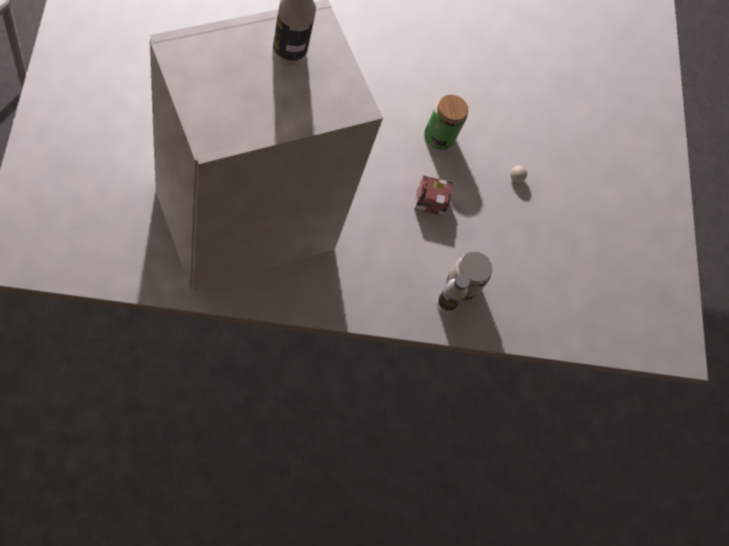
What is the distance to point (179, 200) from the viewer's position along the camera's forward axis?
170.9cm

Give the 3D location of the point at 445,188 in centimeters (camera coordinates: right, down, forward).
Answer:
(18.0, -18.8, 206.2)

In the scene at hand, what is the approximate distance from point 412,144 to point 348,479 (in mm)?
1062

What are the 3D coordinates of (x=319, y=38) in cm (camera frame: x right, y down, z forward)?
(-7.7, -40.3, 158.7)

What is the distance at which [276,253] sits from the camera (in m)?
1.90

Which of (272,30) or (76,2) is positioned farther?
(76,2)

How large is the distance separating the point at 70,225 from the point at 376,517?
127.3 centimetres

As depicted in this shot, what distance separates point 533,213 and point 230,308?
740 mm

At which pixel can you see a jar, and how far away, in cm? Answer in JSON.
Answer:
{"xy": [474, 271], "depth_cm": 193.7}

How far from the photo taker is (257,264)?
1916 mm

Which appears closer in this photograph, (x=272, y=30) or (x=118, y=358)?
(x=272, y=30)

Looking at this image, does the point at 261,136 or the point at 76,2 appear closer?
the point at 261,136

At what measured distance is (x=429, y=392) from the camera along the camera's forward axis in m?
2.85

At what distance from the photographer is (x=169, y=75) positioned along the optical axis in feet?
4.93

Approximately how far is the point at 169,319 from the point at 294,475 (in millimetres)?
600

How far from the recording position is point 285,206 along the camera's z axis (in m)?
1.71

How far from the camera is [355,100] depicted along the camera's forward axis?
1549 millimetres

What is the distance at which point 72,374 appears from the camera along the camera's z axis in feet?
8.76
